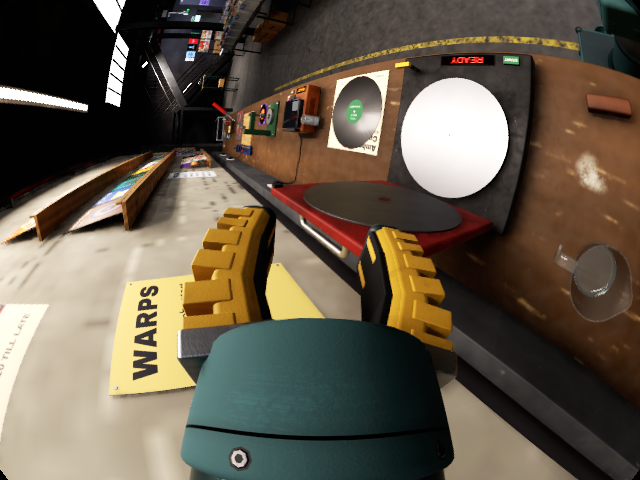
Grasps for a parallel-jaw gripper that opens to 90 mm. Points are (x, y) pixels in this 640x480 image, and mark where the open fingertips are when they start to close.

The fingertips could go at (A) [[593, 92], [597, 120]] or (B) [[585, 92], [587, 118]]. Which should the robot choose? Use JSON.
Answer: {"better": "A", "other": "off_balance"}

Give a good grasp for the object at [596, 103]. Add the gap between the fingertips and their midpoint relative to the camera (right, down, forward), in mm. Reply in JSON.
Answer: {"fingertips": [[604, 91], [610, 125]], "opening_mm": 72, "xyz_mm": [554, -254, 146]}

